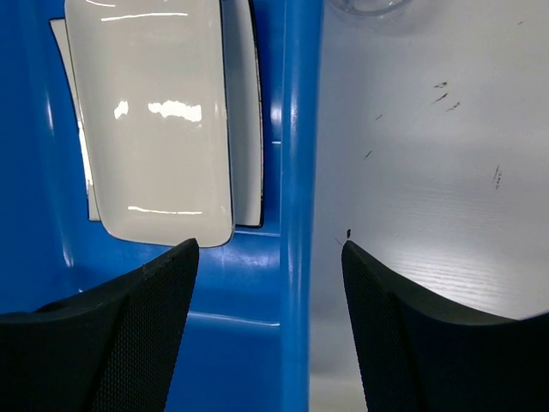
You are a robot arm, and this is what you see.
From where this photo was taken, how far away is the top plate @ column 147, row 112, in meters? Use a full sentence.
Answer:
The top plate @ column 147, row 112 is at a depth of 0.316 m.
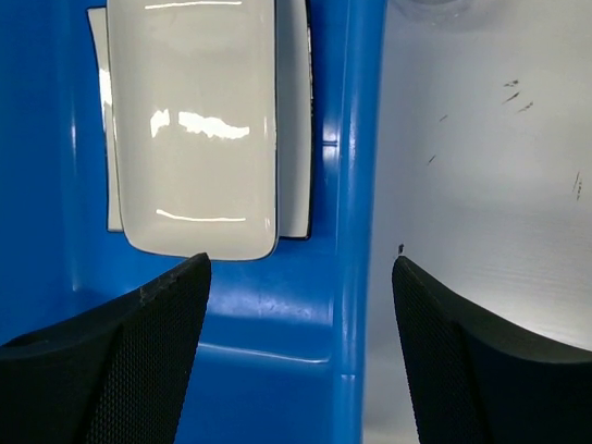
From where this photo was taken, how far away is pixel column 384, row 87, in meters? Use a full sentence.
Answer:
Pixel column 384, row 87 is at a depth of 0.365 m.
